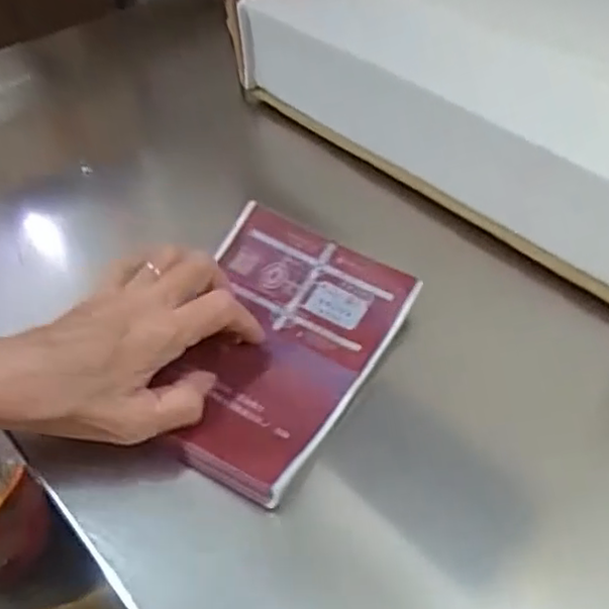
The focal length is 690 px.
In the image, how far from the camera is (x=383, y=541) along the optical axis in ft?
2.802

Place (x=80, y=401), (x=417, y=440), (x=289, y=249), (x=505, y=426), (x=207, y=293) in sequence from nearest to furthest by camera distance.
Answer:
(x=80, y=401), (x=207, y=293), (x=289, y=249), (x=505, y=426), (x=417, y=440)

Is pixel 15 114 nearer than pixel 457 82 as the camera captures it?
No

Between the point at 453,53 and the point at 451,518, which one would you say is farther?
the point at 451,518

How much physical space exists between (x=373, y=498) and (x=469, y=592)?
0.511 feet

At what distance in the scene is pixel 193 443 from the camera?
0.351 m

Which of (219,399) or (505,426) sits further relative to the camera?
(505,426)

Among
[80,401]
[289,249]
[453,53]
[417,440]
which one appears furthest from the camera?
[417,440]

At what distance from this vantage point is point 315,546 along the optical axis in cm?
88.2

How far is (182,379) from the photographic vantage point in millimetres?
356

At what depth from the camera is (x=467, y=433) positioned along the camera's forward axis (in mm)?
778

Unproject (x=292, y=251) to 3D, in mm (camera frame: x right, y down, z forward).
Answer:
(-8, -33, 435)

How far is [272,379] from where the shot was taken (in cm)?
38.8

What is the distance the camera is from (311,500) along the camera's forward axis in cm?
89.5

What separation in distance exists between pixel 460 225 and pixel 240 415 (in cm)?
21.5

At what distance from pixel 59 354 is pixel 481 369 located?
505 millimetres

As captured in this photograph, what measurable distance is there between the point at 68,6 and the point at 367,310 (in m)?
0.533

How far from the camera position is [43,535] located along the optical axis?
96.8cm

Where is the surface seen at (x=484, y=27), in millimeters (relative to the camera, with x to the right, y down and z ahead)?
(128, -196, 488)

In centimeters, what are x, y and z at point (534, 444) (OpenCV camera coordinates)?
(25.0, 15.3, 74.2)

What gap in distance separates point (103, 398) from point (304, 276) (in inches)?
5.90

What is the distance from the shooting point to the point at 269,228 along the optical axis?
449 mm

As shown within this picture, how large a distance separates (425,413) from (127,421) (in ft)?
1.746
